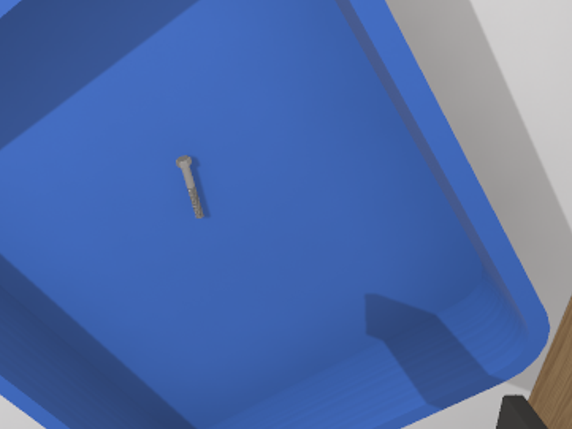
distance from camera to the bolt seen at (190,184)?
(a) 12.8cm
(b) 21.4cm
b
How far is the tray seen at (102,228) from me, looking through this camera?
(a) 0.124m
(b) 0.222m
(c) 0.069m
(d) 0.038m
b
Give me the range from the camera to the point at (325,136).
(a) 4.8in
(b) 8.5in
b
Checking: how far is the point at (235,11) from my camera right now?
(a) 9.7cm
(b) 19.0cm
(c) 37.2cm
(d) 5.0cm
b
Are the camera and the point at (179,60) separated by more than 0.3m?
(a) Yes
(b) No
b
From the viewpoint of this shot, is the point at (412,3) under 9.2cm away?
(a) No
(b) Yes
a
